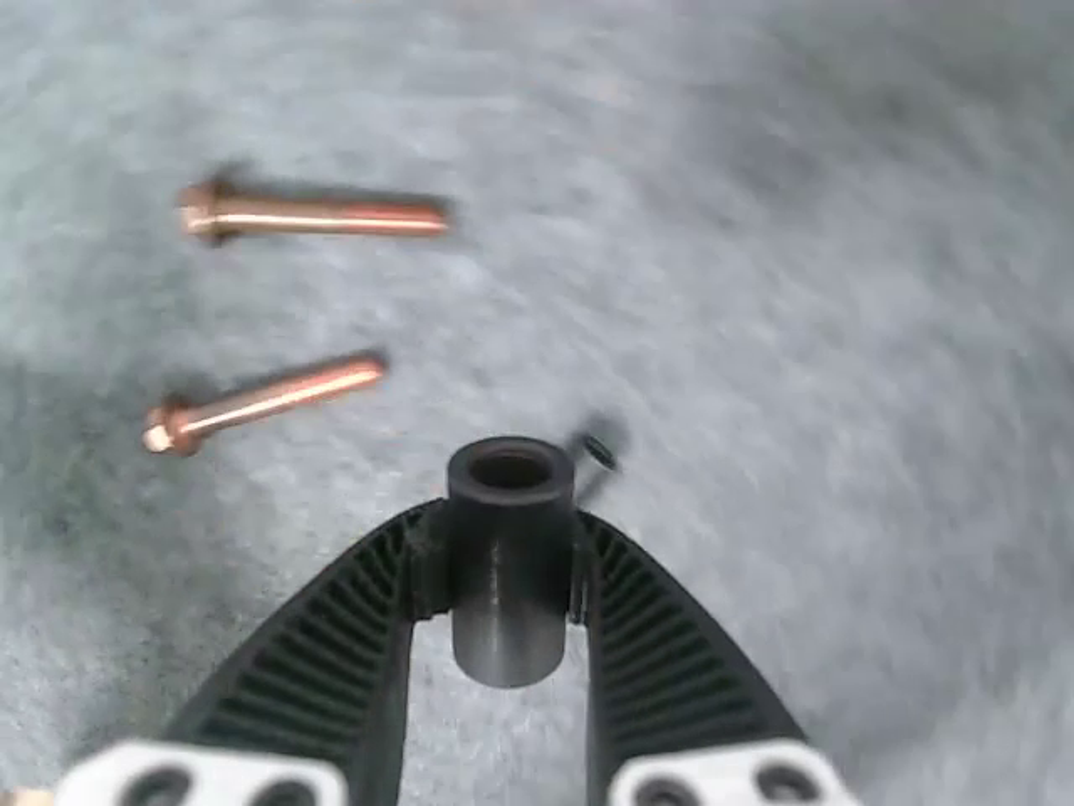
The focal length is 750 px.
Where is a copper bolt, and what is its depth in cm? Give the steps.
Position in the image: (177, 427)
Endpoints: (143, 434), (361, 387)
Apparent size = √((361 − 143)² + (434 − 387)²) = 223 px
Real size ≈ 6.7 cm
Distance = focal length × real size / apparent size = 750 × 6.7 / 223 = 22.5 cm
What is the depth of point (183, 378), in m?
0.245
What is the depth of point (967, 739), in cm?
26.4
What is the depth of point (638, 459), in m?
0.243
